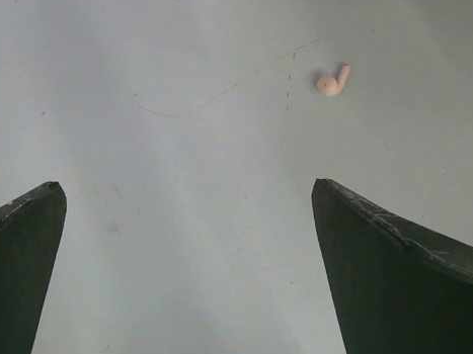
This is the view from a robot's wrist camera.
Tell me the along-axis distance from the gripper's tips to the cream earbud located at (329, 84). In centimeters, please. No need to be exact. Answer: 17
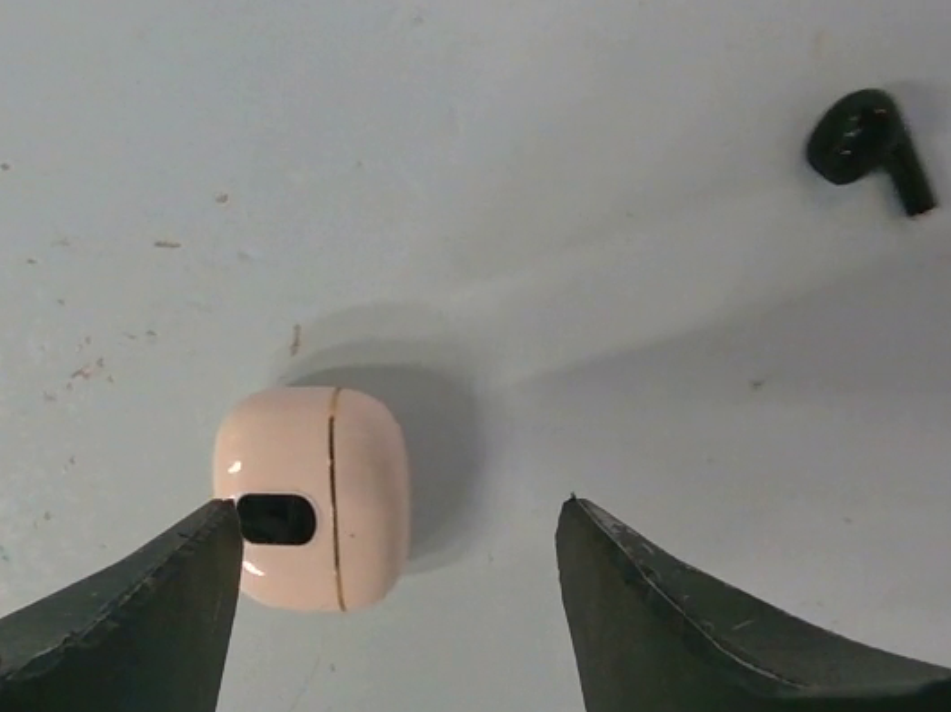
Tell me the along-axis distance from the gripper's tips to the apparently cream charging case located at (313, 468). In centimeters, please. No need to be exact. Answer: 2
